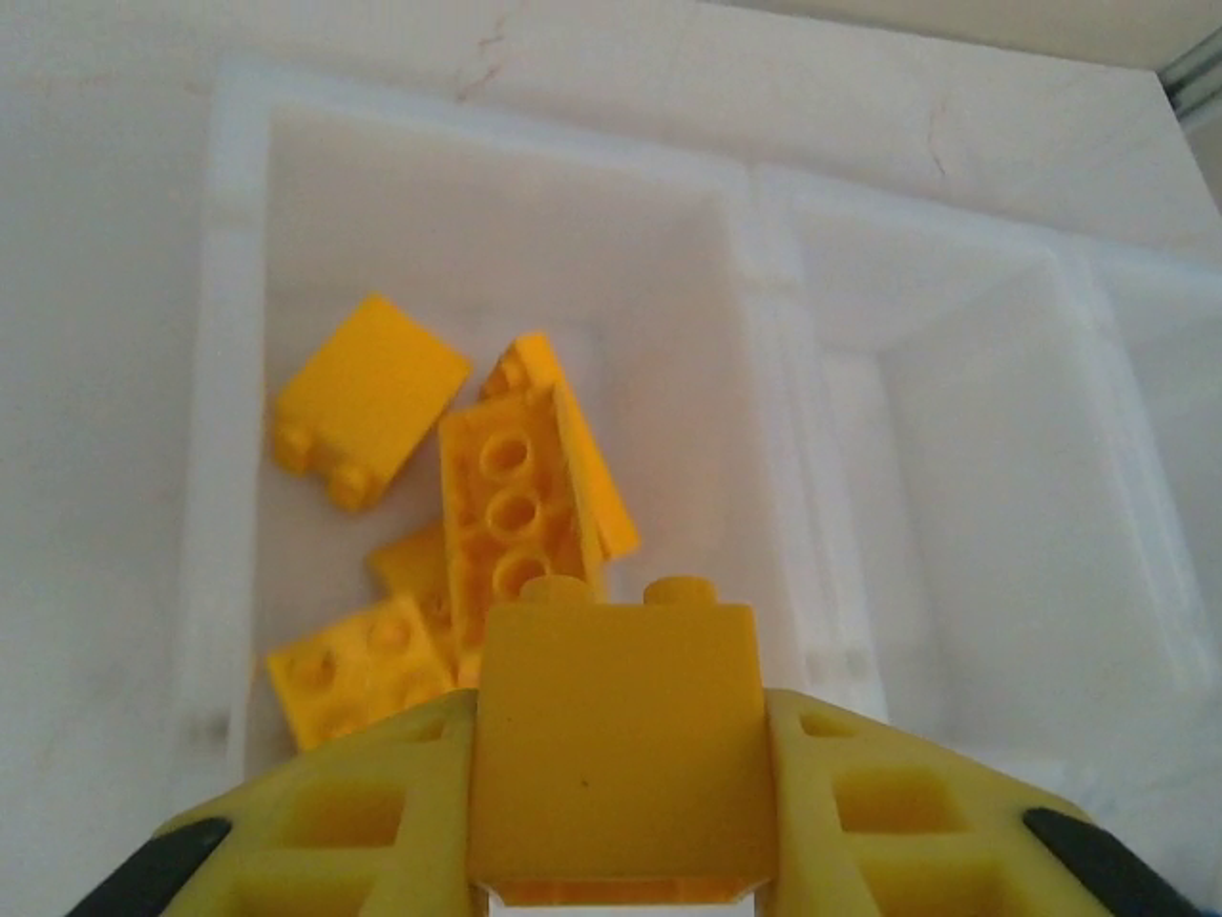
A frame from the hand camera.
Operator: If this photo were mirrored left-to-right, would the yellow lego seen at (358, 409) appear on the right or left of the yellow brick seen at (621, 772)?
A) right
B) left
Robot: A) right
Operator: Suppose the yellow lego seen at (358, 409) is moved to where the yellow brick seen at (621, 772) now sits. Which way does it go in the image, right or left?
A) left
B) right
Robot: B) right
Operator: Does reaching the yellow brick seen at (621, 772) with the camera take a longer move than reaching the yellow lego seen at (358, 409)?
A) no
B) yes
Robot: A) no
